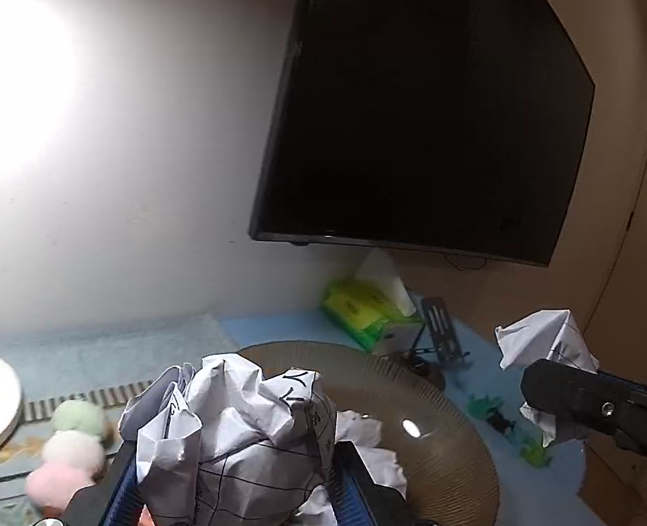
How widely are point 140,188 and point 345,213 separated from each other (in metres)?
0.219

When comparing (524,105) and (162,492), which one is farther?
(524,105)

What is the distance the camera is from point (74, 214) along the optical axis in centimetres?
35.7

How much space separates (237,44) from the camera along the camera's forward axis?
1.300 ft

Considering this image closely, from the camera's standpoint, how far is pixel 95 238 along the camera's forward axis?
38.2cm

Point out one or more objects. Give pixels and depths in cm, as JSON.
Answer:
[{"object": "paper ball", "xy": [239, 447], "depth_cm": 9.1}]

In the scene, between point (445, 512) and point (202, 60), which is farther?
point (202, 60)

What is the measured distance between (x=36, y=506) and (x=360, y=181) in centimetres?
42.8

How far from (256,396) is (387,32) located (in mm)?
410

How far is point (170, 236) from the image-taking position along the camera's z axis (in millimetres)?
442

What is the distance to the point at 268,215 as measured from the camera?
0.388 metres

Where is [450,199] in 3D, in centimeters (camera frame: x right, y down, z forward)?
(18.2, -9.5, 56.8)

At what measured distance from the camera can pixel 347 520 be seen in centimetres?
8.7

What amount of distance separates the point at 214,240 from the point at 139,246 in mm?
93

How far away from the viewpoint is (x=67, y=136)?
0.323m

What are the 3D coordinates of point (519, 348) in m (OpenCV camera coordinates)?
(0.098, 0.037, 0.184)

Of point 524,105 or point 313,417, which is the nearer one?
point 313,417

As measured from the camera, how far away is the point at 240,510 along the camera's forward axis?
0.088m
